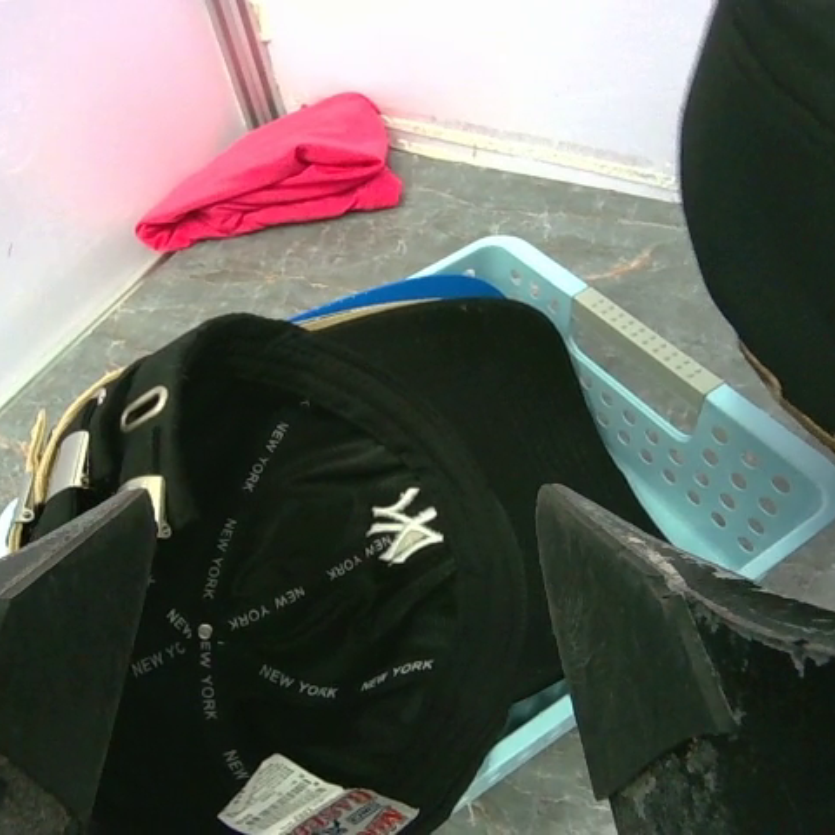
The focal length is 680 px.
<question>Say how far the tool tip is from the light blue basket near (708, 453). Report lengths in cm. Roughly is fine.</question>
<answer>21 centimetres</answer>
